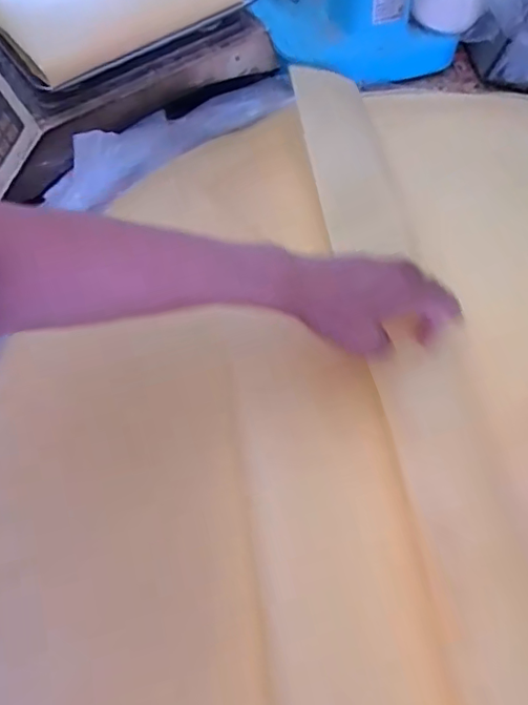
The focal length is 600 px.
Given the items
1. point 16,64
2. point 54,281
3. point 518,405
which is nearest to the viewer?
point 54,281

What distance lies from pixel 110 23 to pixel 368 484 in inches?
18.54

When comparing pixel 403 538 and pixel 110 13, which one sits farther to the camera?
pixel 110 13

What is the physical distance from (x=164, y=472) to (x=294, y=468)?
97 millimetres

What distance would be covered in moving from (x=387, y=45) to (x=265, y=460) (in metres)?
0.48

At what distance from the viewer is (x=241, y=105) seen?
594 millimetres

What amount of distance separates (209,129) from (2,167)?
8.09 inches

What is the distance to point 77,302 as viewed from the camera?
333 millimetres

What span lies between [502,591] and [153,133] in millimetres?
464

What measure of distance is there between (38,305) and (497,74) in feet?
1.96

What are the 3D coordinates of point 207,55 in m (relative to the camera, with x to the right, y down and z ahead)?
(-0.056, -0.291, 0.545)

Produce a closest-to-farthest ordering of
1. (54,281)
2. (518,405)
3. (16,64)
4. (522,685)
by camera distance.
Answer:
(54,281)
(522,685)
(518,405)
(16,64)

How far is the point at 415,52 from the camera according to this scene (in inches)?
25.50

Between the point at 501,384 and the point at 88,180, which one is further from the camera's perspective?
the point at 88,180

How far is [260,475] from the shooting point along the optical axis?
0.45m

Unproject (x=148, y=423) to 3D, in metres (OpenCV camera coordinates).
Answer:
(-0.089, 0.052, 0.461)

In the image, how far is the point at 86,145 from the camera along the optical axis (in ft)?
1.70

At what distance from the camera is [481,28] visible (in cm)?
64.1

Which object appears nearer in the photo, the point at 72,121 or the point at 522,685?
the point at 522,685

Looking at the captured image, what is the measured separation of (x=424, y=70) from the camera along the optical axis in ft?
2.18

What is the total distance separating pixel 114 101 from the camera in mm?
516

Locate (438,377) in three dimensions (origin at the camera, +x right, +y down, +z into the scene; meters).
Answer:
(0.127, 0.016, 0.453)

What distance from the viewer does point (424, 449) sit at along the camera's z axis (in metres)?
0.44
